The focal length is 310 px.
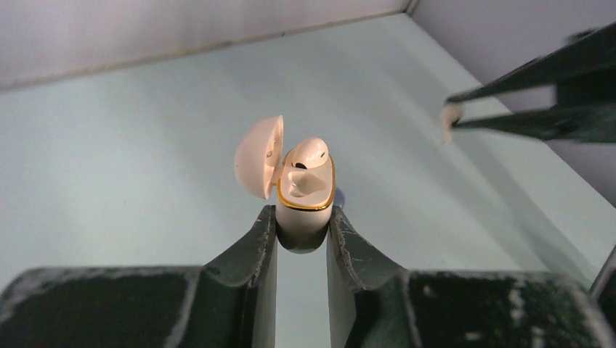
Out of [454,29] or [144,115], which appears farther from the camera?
[454,29]

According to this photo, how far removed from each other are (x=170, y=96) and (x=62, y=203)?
21.4 centimetres

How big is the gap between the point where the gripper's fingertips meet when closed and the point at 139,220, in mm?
311

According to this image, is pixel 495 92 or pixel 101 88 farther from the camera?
pixel 101 88

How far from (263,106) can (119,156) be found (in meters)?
0.23

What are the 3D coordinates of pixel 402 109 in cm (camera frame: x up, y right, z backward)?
(13.2, 18.6, -62.9)

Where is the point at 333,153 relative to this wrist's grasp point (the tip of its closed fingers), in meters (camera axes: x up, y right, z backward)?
(0.054, 0.040, -0.369)

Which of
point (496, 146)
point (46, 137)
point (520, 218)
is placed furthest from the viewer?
point (496, 146)

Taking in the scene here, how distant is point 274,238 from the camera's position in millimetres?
114

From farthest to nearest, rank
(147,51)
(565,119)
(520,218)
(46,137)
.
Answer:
1. (520,218)
2. (147,51)
3. (46,137)
4. (565,119)

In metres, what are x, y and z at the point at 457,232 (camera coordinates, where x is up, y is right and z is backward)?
(-0.094, 0.238, -0.503)

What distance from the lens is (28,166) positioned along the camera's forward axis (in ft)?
1.24

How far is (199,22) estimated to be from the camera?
1.766 feet

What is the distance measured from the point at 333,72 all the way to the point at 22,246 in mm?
545

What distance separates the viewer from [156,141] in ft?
1.45

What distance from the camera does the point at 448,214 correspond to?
0.52 m

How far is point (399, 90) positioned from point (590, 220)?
0.45 m

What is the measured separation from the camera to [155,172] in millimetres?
417

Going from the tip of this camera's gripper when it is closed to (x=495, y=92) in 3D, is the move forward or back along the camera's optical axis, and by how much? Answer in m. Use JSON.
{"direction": "forward", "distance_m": 0.072}

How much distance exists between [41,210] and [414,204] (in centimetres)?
50.3

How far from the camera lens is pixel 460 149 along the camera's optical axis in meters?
0.61

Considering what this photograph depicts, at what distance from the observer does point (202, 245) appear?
384 millimetres

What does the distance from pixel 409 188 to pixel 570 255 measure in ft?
1.04

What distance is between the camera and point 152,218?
15.15 inches

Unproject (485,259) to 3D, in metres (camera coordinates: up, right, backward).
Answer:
(-0.135, 0.277, -0.490)

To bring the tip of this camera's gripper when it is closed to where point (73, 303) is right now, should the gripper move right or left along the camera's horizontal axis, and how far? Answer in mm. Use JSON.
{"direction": "left", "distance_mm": 23}

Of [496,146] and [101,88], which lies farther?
[496,146]
